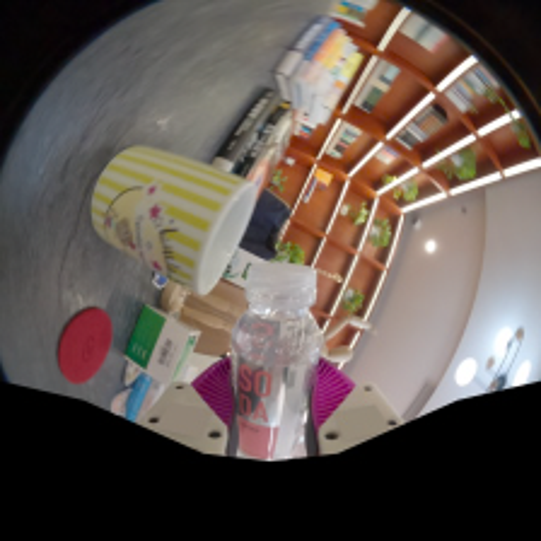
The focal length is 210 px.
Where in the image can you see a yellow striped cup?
(165, 208)

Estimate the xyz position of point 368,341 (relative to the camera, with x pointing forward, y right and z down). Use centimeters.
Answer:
(224.2, 115.8, 87.0)

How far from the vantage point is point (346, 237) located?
7.775 ft

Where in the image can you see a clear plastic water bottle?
(274,363)

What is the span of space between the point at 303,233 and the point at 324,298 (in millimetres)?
788

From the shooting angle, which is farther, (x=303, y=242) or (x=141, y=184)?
(x=303, y=242)

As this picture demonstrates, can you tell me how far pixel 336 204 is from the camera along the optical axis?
7.528ft

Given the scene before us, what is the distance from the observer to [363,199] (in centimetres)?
240.9

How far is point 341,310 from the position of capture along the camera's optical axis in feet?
7.719

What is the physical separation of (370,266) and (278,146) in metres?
2.359

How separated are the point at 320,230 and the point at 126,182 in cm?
240.2

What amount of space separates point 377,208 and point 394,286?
0.996 m

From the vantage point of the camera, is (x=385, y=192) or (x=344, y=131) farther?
(x=385, y=192)

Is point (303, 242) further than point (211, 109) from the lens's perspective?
Yes

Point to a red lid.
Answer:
[88,341]

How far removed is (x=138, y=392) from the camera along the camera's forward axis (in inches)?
9.70

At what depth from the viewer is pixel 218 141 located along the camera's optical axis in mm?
222

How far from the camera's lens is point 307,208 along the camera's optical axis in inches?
92.84

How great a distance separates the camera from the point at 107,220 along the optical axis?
92mm

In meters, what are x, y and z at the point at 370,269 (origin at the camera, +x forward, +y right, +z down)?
(2.383, 1.207, -0.001)
